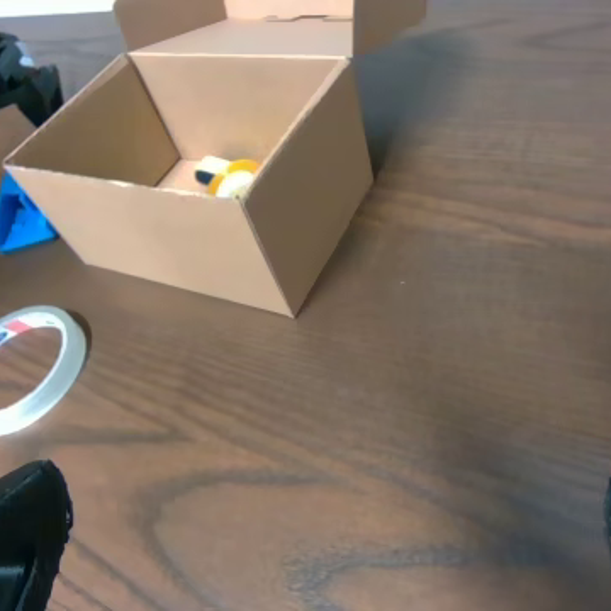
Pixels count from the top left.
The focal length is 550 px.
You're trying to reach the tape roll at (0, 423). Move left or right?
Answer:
left
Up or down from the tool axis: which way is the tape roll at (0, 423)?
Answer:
Move the gripper down.
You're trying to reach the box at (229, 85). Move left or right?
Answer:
left
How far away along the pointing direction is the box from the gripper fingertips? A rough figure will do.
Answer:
Roughly 36 centimeters.
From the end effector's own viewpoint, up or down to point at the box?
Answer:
I'd say up.
